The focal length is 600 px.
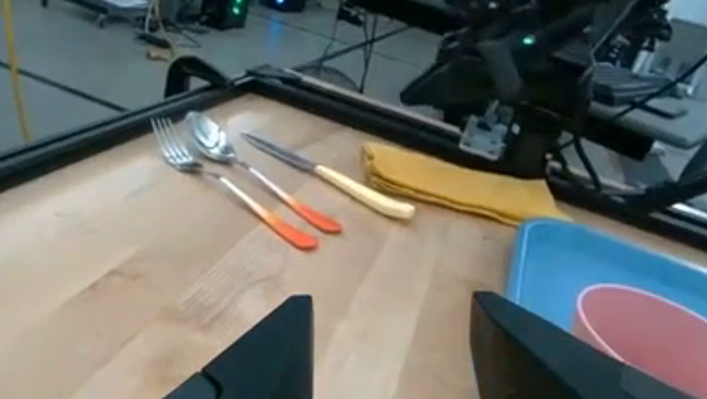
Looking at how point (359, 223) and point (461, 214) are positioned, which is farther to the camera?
point (461, 214)

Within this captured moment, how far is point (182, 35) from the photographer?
154.20 inches

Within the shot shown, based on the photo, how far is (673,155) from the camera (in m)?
1.158

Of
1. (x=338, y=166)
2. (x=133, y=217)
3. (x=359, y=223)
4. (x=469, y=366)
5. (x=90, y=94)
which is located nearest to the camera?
(x=469, y=366)

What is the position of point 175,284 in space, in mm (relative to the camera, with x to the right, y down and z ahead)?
(-114, 54, 374)

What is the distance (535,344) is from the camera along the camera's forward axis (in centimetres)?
8.3

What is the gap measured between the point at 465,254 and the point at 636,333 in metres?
0.239

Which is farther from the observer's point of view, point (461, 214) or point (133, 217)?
point (461, 214)

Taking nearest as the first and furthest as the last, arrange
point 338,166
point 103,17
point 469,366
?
point 469,366 < point 338,166 < point 103,17

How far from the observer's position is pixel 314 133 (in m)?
0.709

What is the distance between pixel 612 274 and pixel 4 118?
2.513 metres

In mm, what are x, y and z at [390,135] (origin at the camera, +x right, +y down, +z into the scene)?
(46, -81, 763)

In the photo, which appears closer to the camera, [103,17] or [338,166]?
[338,166]

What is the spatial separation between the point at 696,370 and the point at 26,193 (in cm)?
42.5

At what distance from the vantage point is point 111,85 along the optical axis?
302.0 cm

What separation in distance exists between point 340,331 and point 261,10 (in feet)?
16.103

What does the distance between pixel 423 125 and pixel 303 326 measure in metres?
0.727

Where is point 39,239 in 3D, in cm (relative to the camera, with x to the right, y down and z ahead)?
(-20.3, 2.6, 37.5)

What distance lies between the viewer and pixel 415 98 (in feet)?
2.070

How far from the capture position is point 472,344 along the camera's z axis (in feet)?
0.348

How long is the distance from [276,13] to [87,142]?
4.745m

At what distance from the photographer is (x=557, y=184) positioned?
29.37 inches

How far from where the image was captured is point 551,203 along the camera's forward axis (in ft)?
2.253
